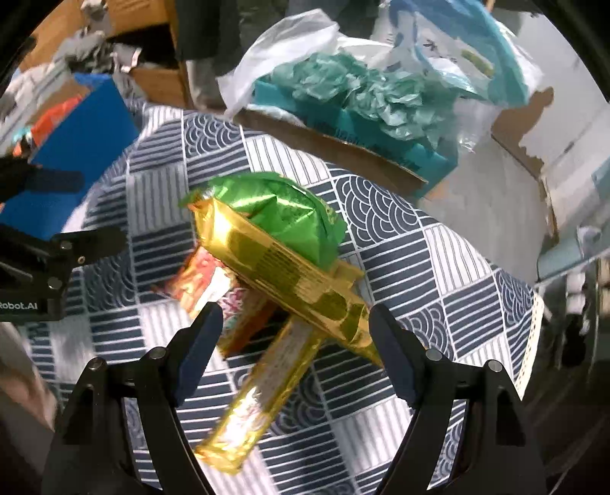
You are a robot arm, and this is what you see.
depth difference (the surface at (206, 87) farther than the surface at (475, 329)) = 0.37 meters
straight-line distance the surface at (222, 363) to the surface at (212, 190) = 0.14 meters
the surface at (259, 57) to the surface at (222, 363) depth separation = 0.11 meters
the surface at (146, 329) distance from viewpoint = 0.18 meters
